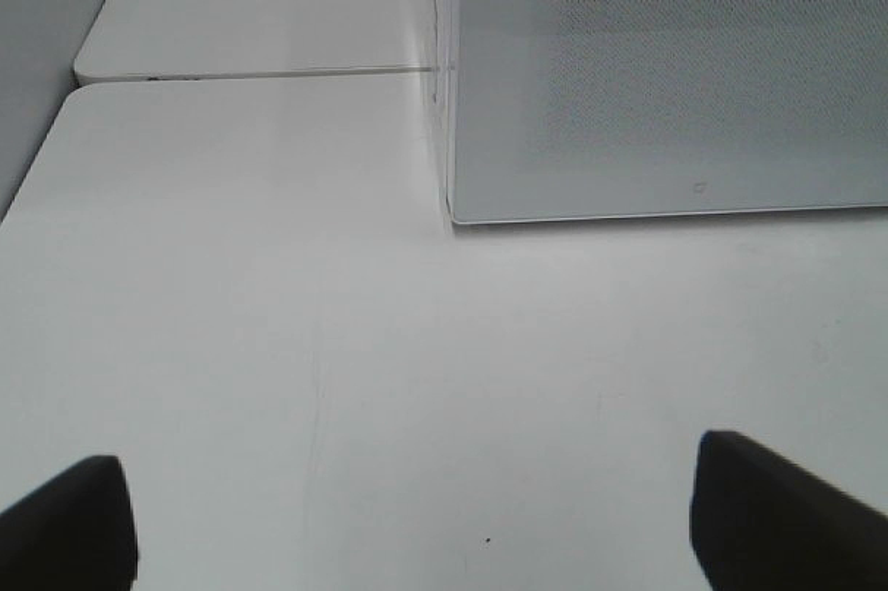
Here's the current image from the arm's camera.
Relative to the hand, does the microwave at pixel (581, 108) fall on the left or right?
right
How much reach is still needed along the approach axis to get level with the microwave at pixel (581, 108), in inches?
14.6in
